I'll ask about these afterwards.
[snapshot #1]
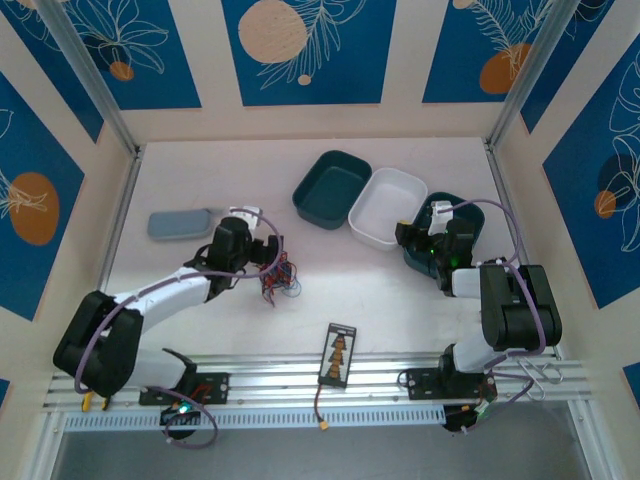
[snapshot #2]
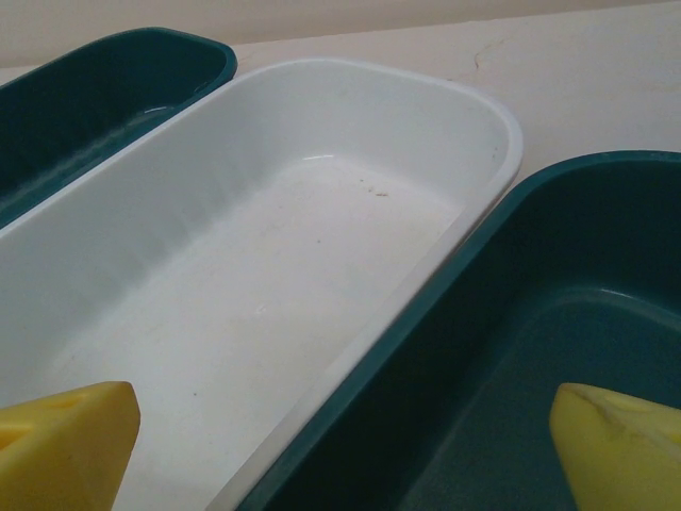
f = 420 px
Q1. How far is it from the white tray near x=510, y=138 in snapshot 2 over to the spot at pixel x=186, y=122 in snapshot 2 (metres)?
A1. My estimate is 0.157 meters.

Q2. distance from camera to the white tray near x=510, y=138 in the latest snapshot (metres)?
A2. Estimated at 0.159 meters.

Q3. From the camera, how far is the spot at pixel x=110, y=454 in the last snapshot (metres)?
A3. The camera is 0.085 meters from the spot at pixel x=110, y=454 in the last snapshot.

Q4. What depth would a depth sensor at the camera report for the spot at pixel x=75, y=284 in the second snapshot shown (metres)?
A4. The camera is 0.203 meters from the spot at pixel x=75, y=284 in the second snapshot shown.

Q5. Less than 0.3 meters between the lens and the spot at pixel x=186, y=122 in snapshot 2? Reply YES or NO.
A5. YES

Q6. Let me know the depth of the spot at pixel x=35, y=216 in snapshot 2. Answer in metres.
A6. It's about 0.182 meters away.

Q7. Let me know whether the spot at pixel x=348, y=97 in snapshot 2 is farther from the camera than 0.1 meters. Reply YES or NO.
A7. YES

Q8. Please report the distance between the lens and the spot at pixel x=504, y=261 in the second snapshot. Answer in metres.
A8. Approximately 0.146 meters.

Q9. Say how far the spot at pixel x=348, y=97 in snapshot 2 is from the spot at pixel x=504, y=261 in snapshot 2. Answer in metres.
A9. ~0.135 meters

